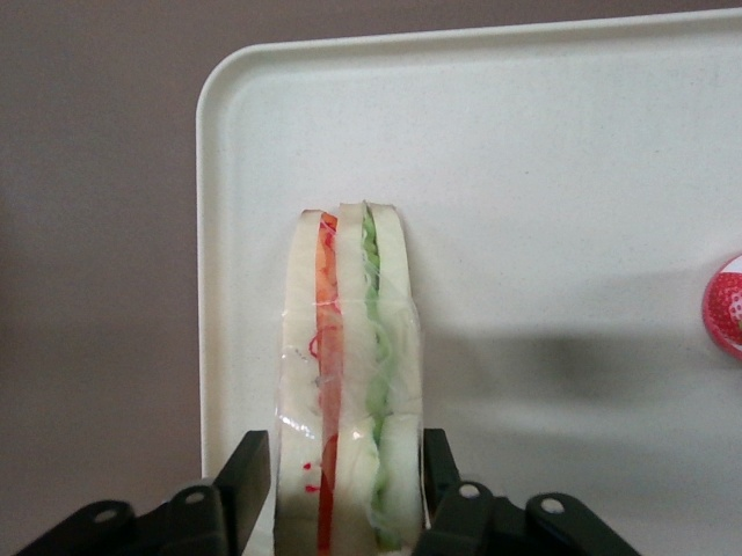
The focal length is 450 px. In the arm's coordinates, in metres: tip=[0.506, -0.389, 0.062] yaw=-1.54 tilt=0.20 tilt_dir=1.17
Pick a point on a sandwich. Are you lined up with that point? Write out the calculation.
Sandwich: at (349, 382)
Spot straight below the gripper: (341, 428)
Error right in the image ~ 0.009 m
Error up in the image ~ 0.024 m
Image right, in the arm's axes = (cos(yaw), sin(yaw)) = (cos(-1.54), sin(-1.54)) = (0.031, -1.000)
Image up, in the arm's axes = (-sin(yaw), cos(yaw)) = (1.000, 0.031)
Move = error right * image right + error up * image up = 0.009 * (0.031, -1.000) + 0.024 * (1.000, 0.031) = (0.024, -0.008) m
Goal = tip + move = (0.506, -0.389) + (0.024, -0.008) = (0.530, -0.397) m
Length of the move = sqrt(0.024**2 + (-0.008)**2) = 0.025 m
Lined up (within 0.02 m)? 0.025 >= 0.02, so no
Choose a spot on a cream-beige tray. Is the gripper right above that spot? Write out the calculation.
Cream-beige tray: at (555, 173)
Spot straight below the gripper: (341, 428)
Error right in the image ~ 0.085 m
Error up in the image ~ 0.097 m
Image right, in the arm's axes = (cos(yaw), sin(yaw)) = (cos(-1.54), sin(-1.54)) = (0.031, -1.000)
Image up, in the arm's axes = (-sin(yaw), cos(yaw)) = (1.000, 0.031)
Move = error right * image right + error up * image up = 0.085 * (0.031, -1.000) + 0.097 * (1.000, 0.031) = (0.100, -0.082) m
Goal = tip + move = (0.506, -0.389) + (0.100, -0.082) = (0.606, -0.471) m
Length of the move = sqrt(0.100**2 + (-0.082)**2) = 0.129 m
Lined up (within 0.02 m)? 0.129 >= 0.02, so no
